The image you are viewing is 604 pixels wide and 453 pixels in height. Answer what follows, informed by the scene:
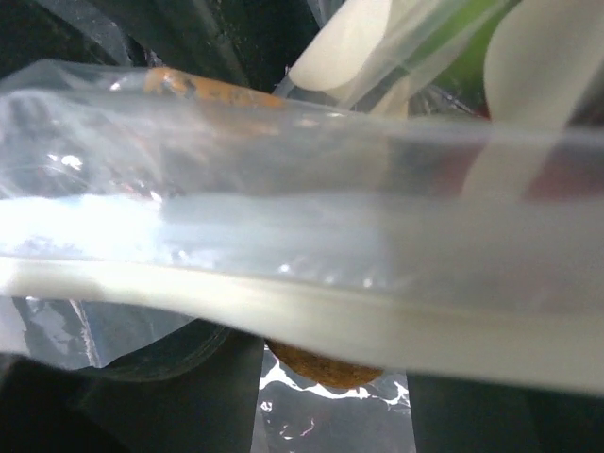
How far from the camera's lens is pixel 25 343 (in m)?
0.265

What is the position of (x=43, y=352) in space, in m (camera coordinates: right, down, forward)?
(-0.155, 0.076, 0.260)

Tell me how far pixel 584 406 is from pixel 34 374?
0.044m

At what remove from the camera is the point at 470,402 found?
4.7 cm

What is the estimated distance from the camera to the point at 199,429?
0.057 metres

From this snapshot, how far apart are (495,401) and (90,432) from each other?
40 mm

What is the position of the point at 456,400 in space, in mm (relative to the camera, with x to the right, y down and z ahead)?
(18, 20, 45)

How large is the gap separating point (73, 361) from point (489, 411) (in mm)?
42

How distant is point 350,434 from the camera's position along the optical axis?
0.193 meters

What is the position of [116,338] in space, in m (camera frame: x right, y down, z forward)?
(-0.102, 0.062, 0.236)

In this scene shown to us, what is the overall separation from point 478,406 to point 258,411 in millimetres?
47

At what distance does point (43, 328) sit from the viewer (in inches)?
10.00

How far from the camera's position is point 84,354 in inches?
9.72

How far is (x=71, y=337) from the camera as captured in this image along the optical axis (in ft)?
0.811

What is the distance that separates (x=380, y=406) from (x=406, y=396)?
115 mm

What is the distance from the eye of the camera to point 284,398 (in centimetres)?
20.1

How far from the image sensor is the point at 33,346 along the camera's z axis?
10.34 inches
